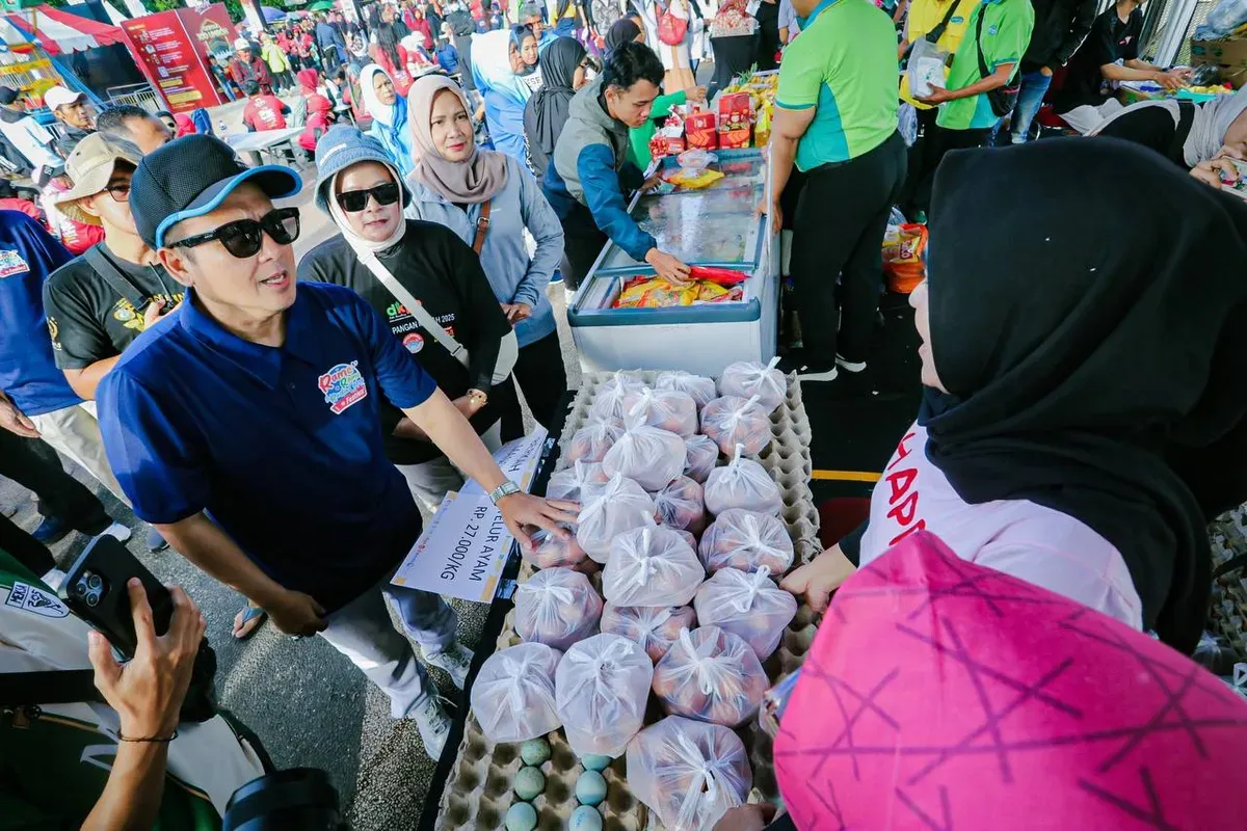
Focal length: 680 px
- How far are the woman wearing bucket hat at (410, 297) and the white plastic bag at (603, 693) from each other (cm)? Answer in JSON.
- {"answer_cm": 98}
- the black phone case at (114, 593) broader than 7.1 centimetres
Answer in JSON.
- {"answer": true}
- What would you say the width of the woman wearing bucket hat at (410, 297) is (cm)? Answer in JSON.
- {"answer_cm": 40}
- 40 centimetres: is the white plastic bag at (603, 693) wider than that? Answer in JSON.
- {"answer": false}
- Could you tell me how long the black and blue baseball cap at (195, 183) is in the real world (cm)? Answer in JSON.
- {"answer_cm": 24}
